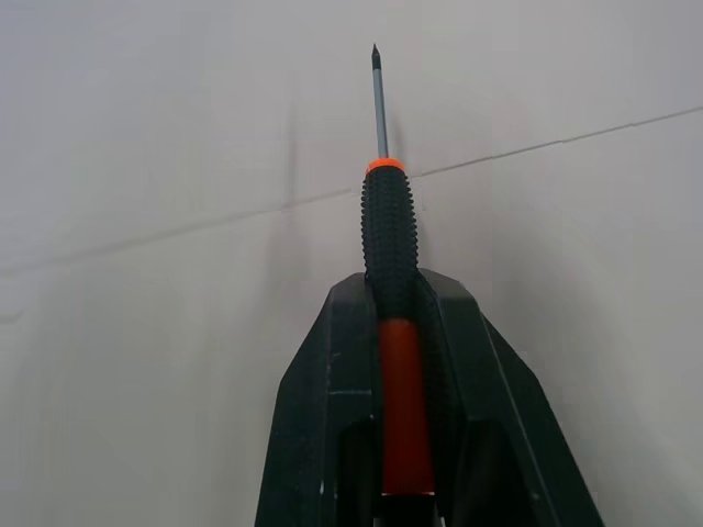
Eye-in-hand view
Prompt: Which one is farther, camera-wise: the screwdriver seen at x=387, y=230 or the spot at pixel x=633, y=135?
(A) the screwdriver seen at x=387, y=230 (B) the spot at pixel x=633, y=135
Response: B

Prompt: Find the real distance, not the image one, between the screwdriver seen at x=387, y=230 and the spot at pixel x=633, y=135.
(A) 0.078 m (B) 0.127 m (C) 0.047 m (D) 0.029 m
Response: B

Prompt: From this vantage point, how far off is the spot at pixel x=523, y=367?
(A) 0.589 m (B) 0.135 m (C) 0.282 m (D) 0.065 m
Response: D

Prompt: What's the depth of the spot at pixel x=428, y=344 in this frame?
(A) 0.038 m (B) 0.074 m
Response: B

Prompt: Please report the distance between the lens and the spot at pixel x=399, y=227.
(A) 0.198 m (B) 0.093 m
Response: B

Prompt: If I drew a straight line from the spot at pixel x=457, y=296 to the spot at pixel x=523, y=367, how long would it be? (in meters)
Response: 0.016 m

Prompt: What's the spatial distance between the spot at pixel x=335, y=318 and the spot at pixel x=428, y=344? (in meters)
Response: 0.017 m

Prompt: distance from camera to the spot at pixel x=335, y=318?
(A) 0.071 m (B) 0.132 m
Response: A

